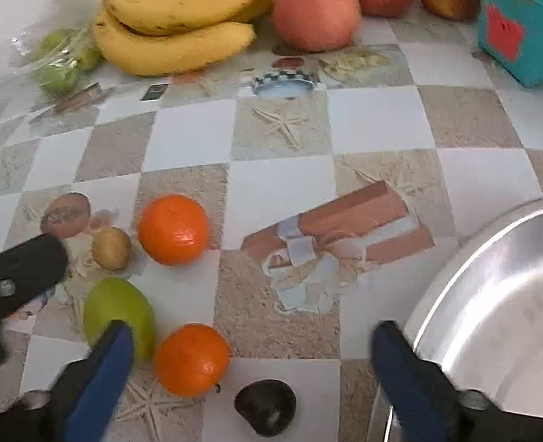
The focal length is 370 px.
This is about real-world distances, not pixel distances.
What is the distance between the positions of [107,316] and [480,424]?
16.1 centimetres

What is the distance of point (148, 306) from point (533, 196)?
0.231 metres

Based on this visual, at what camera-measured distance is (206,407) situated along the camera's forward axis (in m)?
0.166

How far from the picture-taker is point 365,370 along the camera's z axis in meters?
0.161

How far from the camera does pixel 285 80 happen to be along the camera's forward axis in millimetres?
270

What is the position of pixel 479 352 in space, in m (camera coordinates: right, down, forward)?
(0.102, 0.062, 0.151)

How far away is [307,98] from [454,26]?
0.176m

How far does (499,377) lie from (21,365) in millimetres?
284

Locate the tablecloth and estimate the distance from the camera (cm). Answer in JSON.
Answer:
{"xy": [372, 127], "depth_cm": 23.1}

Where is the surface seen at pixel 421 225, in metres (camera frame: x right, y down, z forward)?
(0.083, 0.002, 0.191)

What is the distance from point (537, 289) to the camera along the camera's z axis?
15.7cm

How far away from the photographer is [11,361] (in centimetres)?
19.6

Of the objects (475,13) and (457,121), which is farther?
(475,13)

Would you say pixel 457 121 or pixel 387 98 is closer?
pixel 457 121

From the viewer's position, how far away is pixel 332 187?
21.5 centimetres

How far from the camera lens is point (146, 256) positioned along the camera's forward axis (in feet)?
0.714

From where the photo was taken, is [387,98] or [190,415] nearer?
[190,415]

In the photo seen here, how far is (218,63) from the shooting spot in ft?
1.003
